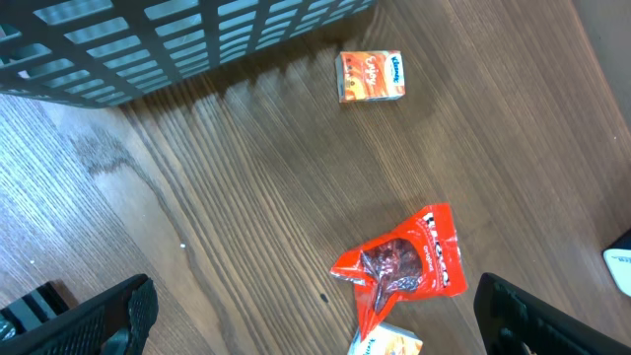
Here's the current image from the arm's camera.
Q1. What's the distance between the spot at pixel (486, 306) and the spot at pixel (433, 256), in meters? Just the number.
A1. 0.290

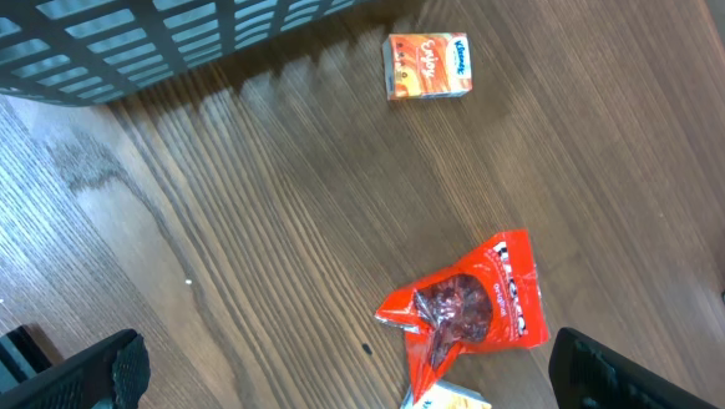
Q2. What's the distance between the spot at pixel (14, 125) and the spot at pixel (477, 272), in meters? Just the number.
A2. 0.394

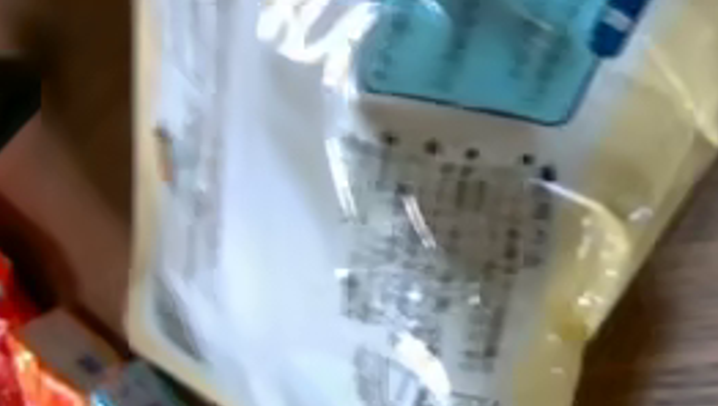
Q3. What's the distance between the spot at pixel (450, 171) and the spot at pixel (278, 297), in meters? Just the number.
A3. 0.057

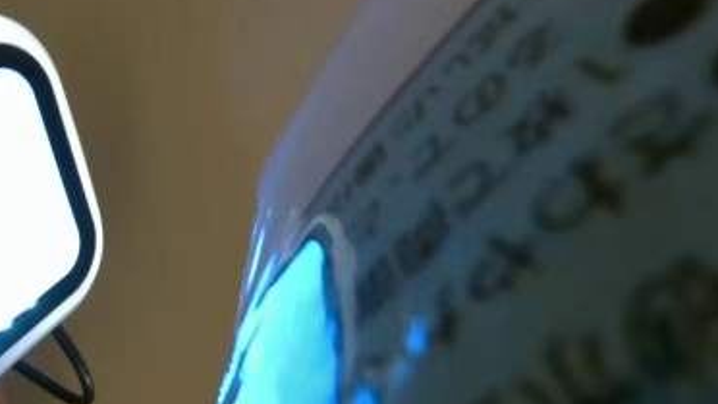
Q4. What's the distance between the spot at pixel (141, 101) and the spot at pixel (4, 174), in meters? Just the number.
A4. 0.081

